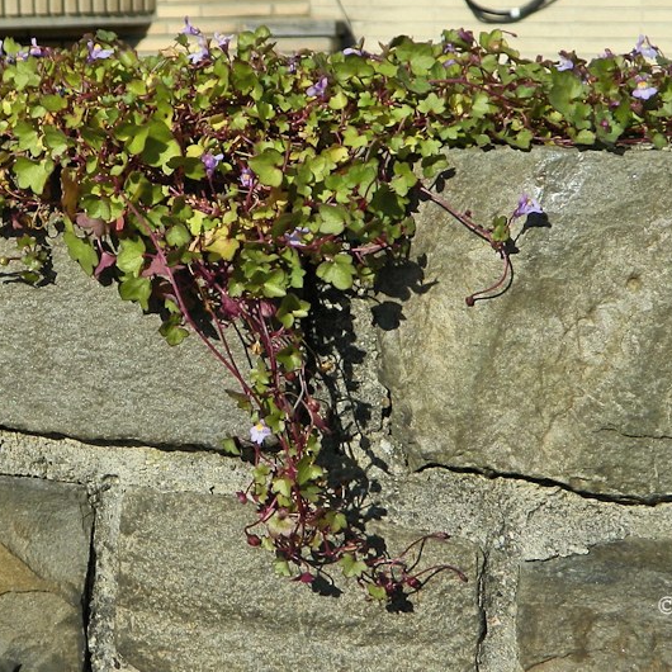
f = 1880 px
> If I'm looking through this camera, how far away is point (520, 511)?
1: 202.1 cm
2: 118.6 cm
2
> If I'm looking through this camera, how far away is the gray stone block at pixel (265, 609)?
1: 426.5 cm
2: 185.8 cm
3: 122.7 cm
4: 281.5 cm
3
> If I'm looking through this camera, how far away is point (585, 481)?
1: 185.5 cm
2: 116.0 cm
2
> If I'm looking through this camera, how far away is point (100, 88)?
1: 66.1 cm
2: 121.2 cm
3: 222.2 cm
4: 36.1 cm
2
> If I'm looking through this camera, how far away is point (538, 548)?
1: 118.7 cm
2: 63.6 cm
1
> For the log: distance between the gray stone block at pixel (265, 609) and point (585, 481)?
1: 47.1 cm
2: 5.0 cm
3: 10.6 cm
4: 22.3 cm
4
